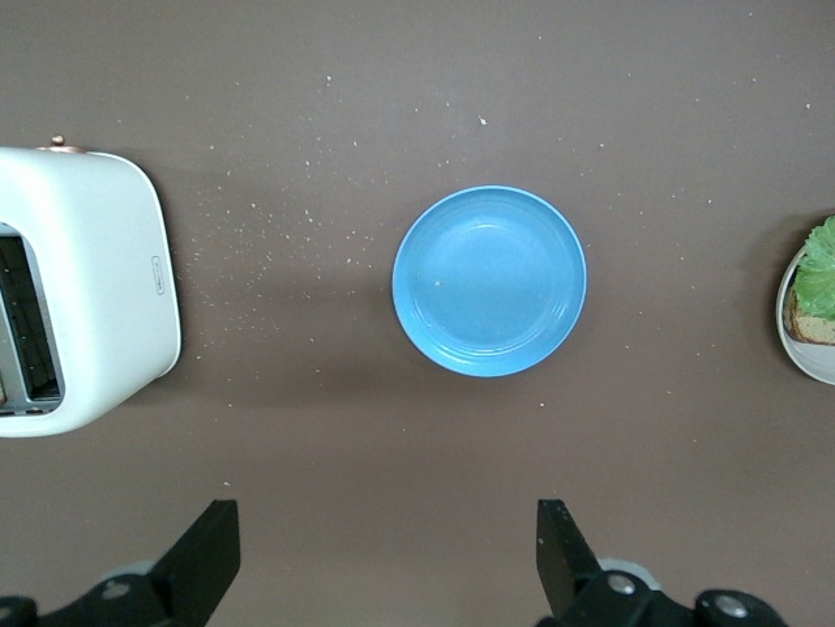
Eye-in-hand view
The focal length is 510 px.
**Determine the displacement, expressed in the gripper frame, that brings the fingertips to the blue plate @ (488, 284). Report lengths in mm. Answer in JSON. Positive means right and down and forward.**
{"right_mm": 79, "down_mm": -66, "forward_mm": 375}

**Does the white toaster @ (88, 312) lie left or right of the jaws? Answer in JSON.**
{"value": "left"}

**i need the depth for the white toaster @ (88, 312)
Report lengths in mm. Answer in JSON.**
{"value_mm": 385}

